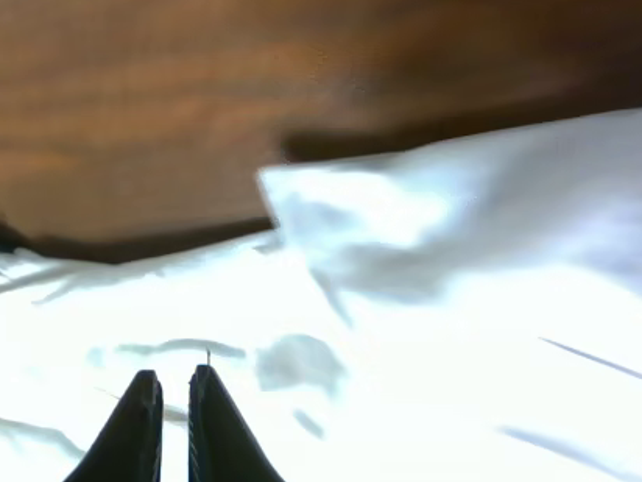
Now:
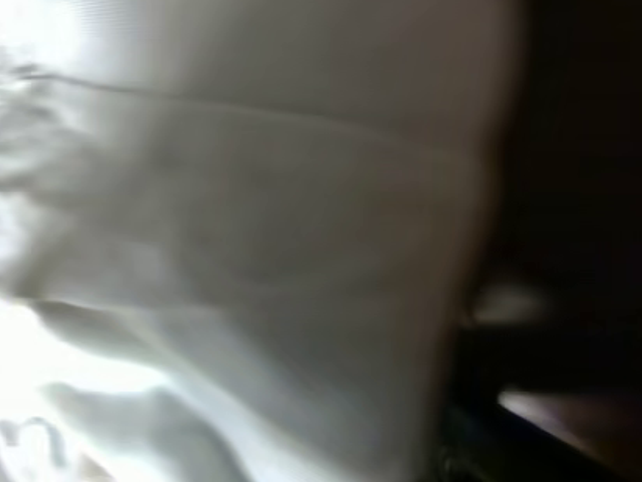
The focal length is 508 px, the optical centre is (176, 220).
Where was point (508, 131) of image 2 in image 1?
out of view
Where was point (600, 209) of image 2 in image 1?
out of view
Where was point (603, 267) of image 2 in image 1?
out of view
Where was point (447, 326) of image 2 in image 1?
out of view
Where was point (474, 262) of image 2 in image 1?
out of view
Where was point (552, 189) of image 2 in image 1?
out of view
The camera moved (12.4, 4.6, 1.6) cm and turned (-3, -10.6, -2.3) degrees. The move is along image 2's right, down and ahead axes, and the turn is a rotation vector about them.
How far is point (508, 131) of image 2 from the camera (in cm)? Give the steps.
Same point in image 1: out of view, so can't triangulate
Depth ~ 7.5 cm
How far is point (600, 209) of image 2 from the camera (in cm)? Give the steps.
Same point in image 1: out of view, so can't triangulate
Depth ~ 7.0 cm
